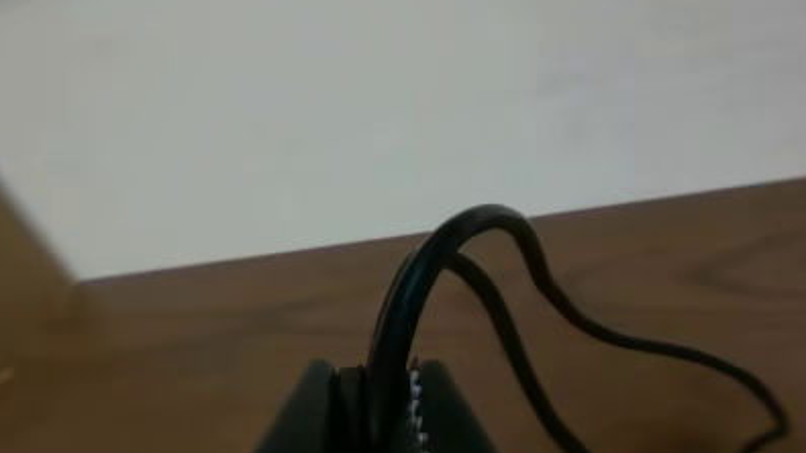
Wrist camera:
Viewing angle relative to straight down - 52°
